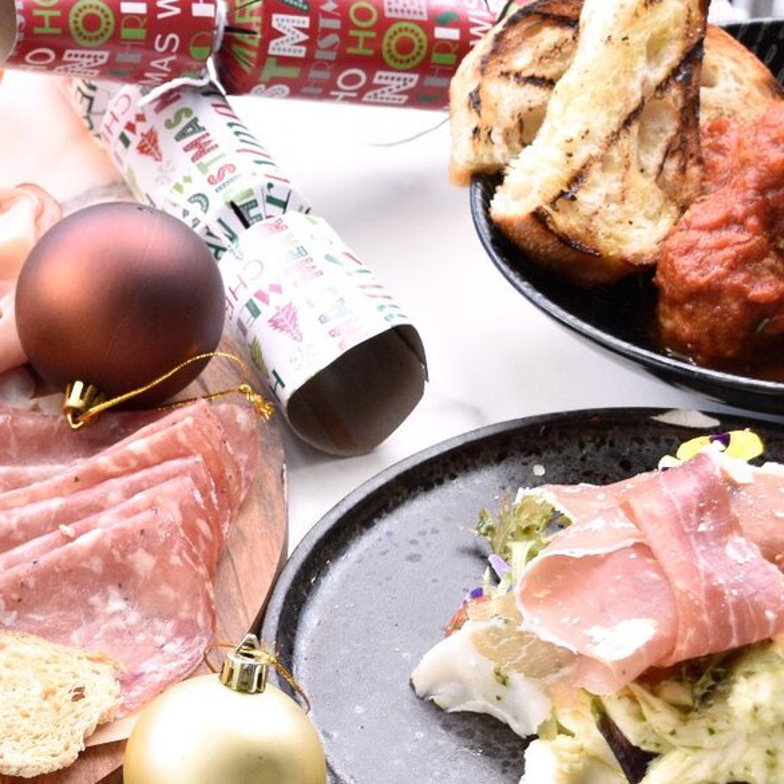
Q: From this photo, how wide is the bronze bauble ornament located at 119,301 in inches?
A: Roughly 2.5 in
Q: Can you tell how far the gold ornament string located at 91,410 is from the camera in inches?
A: Roughly 26.7 in
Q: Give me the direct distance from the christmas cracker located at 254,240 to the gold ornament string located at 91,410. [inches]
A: Roughly 3.3 in
